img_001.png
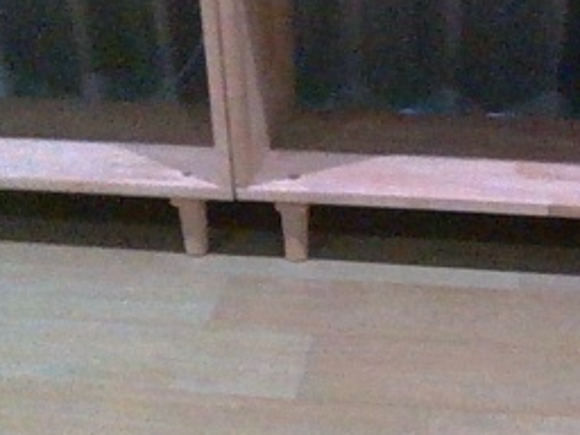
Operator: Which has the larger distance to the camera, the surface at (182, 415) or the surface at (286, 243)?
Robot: the surface at (286, 243)
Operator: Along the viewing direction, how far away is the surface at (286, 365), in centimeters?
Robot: 100cm
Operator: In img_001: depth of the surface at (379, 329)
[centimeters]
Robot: 104cm
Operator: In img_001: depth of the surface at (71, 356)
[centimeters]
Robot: 103cm
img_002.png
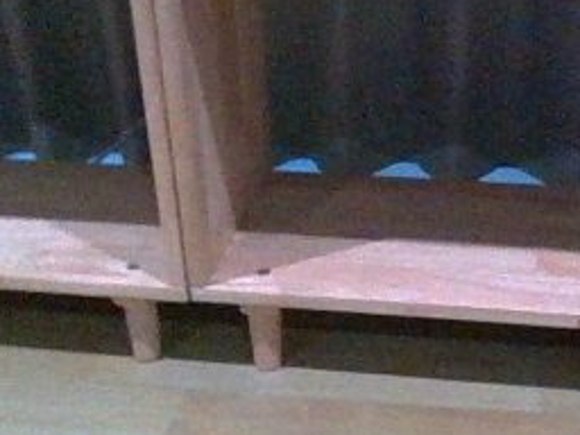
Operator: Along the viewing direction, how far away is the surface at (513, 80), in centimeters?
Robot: 109cm
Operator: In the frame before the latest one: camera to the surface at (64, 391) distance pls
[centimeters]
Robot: 98cm
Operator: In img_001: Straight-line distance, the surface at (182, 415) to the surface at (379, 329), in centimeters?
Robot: 25cm
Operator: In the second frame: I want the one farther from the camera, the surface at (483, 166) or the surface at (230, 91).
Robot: the surface at (483, 166)
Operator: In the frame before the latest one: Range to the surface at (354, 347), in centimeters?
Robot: 102cm
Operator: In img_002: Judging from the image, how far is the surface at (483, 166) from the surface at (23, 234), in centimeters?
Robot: 56cm
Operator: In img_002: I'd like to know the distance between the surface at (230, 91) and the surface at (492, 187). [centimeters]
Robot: 35cm
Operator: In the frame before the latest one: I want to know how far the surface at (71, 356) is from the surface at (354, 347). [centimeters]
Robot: 32cm
